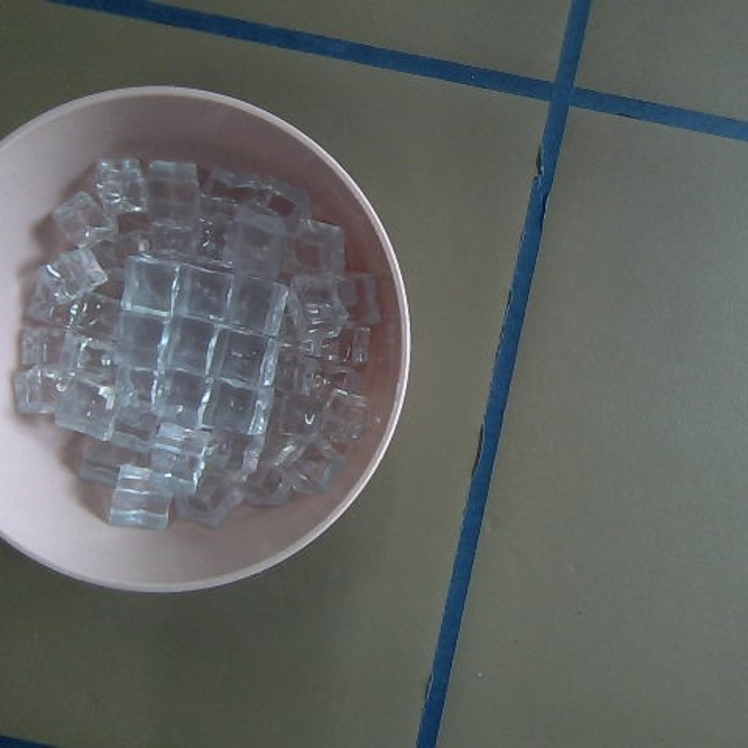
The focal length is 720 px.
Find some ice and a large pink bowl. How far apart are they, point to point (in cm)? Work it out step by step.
Ice: pixel (142, 497), depth ≈ 33.3 cm
Large pink bowl: pixel (10, 471), depth ≈ 31.8 cm
Difference across the image ≈ 5.4 cm
Depth difference = 33.3 - 31.8 = 1.5 cm
Straight-line distance = √(difference across the image² + depth difference²) = √(5.4² + 1.5²) = 5.6 cm
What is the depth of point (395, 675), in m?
0.383
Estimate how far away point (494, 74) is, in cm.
37.8
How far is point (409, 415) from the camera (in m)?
0.382
